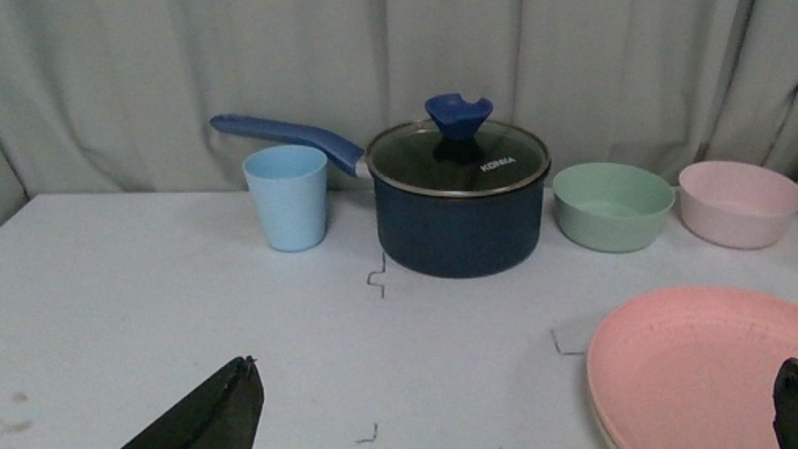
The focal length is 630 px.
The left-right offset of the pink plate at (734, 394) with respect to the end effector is 190 millimeters to the right.
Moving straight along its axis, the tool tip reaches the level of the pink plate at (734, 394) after 242 millimeters.
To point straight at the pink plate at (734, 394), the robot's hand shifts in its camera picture down.
